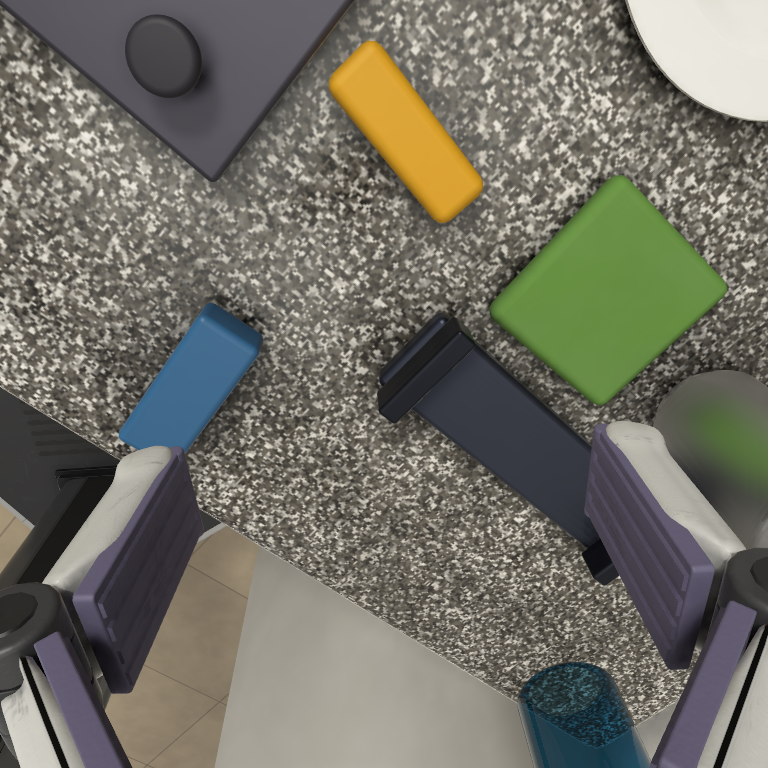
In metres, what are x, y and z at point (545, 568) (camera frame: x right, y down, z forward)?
(0.107, 0.123, 0.391)

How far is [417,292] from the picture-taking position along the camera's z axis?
30.1 centimetres

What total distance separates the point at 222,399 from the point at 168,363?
0.102ft

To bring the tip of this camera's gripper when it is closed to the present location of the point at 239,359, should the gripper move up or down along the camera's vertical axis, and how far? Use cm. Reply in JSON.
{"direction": "up", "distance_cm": 3.5}

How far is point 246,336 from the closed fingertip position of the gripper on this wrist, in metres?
0.176

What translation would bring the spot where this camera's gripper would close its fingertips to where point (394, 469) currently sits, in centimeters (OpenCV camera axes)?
(0.5, 2.8, 21.5)

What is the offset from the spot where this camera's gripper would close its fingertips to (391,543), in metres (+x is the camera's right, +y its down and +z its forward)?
(0.003, 0.079, 0.240)

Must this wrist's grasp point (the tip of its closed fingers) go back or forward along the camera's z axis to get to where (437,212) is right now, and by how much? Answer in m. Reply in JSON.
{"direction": "forward", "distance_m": 0.132}

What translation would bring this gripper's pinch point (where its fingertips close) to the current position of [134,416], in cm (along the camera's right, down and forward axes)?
(-12.8, -0.6, 16.4)

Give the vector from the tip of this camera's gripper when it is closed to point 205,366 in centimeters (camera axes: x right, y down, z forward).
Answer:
(-8.9, -3.1, 15.3)

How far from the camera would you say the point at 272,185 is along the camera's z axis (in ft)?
0.900

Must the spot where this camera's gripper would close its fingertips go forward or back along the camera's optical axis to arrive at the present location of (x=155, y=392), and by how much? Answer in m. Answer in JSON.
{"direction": "forward", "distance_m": 0.158}

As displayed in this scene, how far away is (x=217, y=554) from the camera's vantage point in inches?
61.04

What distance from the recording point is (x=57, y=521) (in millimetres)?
987

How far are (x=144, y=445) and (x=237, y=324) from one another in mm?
81

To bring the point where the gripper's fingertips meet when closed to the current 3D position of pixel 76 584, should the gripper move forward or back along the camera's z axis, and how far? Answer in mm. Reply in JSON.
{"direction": "back", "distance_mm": 35}

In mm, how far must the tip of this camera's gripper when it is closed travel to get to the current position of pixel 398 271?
180

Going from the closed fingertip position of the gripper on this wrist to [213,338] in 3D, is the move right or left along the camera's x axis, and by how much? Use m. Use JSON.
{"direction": "left", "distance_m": 0.083}

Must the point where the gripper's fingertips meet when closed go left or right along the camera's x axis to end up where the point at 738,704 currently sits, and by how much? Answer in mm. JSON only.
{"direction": "right", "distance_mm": 42}
